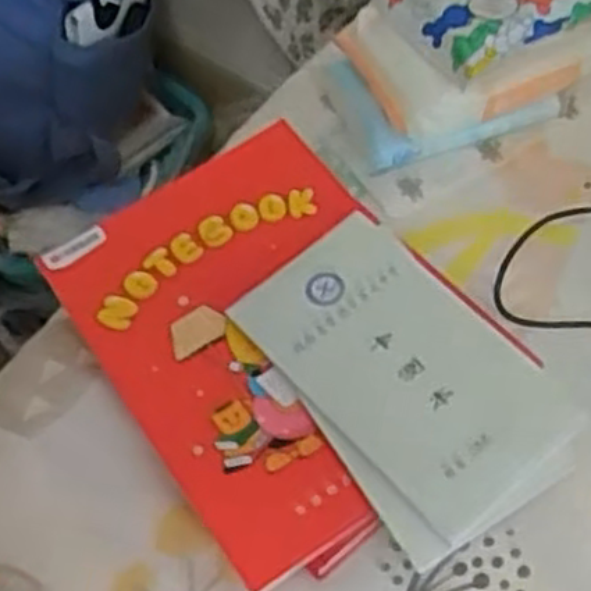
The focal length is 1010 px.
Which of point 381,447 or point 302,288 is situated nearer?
point 381,447

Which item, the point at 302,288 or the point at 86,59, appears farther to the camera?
the point at 86,59

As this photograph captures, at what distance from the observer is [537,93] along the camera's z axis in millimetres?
653

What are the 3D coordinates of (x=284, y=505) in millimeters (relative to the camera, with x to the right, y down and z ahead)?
(-6, 112, 538)

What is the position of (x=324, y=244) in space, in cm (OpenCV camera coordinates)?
(1.8, -3.1, 60.9)

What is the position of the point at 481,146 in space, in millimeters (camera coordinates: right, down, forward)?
(124, -99, 662)

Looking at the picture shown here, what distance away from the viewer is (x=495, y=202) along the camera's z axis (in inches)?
25.16

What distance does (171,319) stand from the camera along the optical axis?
610 millimetres

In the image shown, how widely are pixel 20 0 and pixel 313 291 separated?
40.0 cm

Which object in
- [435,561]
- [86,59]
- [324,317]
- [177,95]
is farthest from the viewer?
[177,95]

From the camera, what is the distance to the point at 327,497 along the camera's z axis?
535 mm

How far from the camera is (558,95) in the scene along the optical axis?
0.660m

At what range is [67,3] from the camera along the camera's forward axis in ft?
2.693

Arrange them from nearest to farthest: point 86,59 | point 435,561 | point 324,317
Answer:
1. point 435,561
2. point 324,317
3. point 86,59

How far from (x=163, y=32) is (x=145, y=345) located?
1.605 ft

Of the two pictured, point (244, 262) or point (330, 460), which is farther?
point (244, 262)

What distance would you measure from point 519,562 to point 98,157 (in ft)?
1.833

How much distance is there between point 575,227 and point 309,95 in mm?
225

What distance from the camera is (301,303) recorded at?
1.947 feet

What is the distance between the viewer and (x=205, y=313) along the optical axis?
0.603 m

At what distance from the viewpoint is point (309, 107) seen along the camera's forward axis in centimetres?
72.6

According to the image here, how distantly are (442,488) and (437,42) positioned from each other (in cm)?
28.6

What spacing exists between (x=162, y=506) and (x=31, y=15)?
0.463 meters
